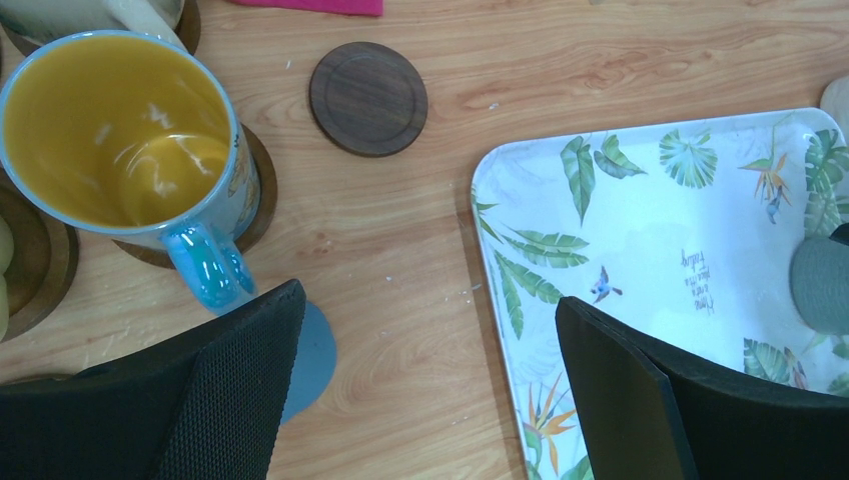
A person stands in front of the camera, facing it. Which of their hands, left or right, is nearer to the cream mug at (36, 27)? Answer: right
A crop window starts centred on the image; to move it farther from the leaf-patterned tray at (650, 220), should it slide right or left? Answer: left
